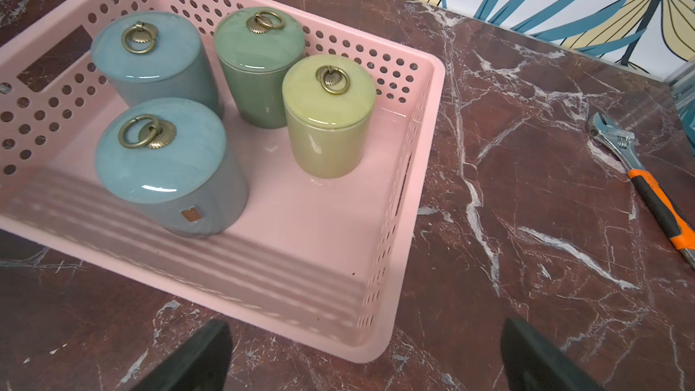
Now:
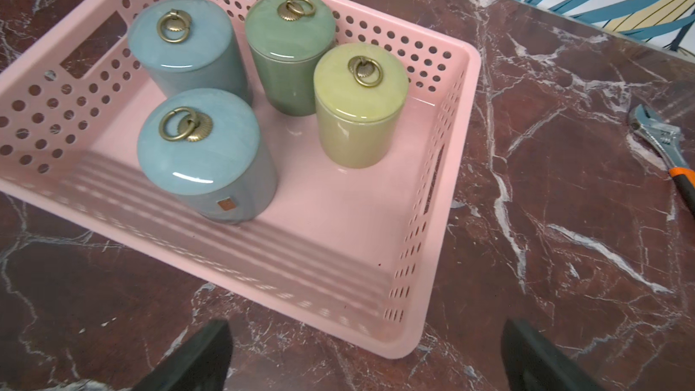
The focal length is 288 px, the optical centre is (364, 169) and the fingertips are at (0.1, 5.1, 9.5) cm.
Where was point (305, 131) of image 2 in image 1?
[278, 146]
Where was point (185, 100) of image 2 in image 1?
[148, 109]
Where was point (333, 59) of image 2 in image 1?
[302, 69]
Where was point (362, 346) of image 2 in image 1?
[333, 353]
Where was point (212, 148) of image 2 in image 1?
[174, 155]
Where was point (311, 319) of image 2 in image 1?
[282, 329]
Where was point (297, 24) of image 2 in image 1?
[266, 36]
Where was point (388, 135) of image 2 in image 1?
[360, 145]
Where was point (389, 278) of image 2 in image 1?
[362, 287]
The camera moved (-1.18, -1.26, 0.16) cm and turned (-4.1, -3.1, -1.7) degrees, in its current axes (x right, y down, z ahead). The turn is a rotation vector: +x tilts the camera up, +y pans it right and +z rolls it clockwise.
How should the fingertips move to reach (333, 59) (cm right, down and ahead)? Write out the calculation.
In image 1: (302, 69)
Lens distortion: small
Corrected for the turn = (302, 69) rotated by (4.1, 3.1, 1.7) degrees = (320, 45)
Parallax in y = 45 - 59 = -14 px
Pixels from centre = 45 - 169 = -124 px
Depth = (focal length * move down - pixels from centre * move ahead) / parallax = (288 * (-1.26) - (-124) * 0.16) / (-14) = (-362.88 - (-19.84)) / (-14) = -343.04 / (-14) = 24.5 cm
Right of the camera ≈ -2.7 cm
Down from the camera ≈ -8.8 cm
From the fingertips = (right, down, depth) - fingertips = (-2.7, -8.8, 24.5) - (0.1, 5.1, 9.5) = (-2.8, -13.9, 15.0) cm
Is that point where the fingertips would close? no
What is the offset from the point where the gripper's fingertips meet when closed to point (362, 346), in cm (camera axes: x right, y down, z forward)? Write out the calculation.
In image 1: (333, 353)
Lens distortion: small
Corrected for the turn = (333, 353) rotated by (4.1, 3.1, 1.7) degrees = (345, 324)
Parallax in y = 324 - 346 = -22 px
Pixels from centre = 324 - 169 = 155 px
Depth = (focal length * move down - pixels from centre * move ahead) / parallax = (288 * (-1.26) - 155 * 0.16) / (-22) = (-362.88 - 24.8) / (-22) = -387.68 / (-22) = 17.6 cm
Right of the camera ≈ -0.1 cm
Down from the camera ≈ 10.1 cm
From the fingertips = (right, down, depth) - fingertips = (-0.1, 10.1, 17.6) - (0.1, 5.1, 9.5) = (-0.2, 5.0, 8.1) cm
Is that point where the fingertips would close? no
